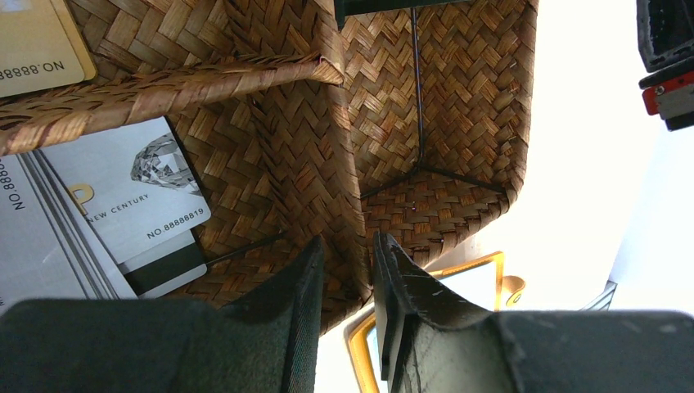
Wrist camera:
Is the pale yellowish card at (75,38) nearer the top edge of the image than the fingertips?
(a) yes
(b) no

a

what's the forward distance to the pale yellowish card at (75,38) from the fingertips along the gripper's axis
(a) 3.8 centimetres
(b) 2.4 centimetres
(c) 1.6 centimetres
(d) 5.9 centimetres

a

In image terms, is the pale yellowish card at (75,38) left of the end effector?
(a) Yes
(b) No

a

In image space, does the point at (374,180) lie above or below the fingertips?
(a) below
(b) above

b

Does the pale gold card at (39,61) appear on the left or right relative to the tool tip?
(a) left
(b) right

a

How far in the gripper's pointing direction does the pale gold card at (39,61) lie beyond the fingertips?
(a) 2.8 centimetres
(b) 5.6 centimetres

a

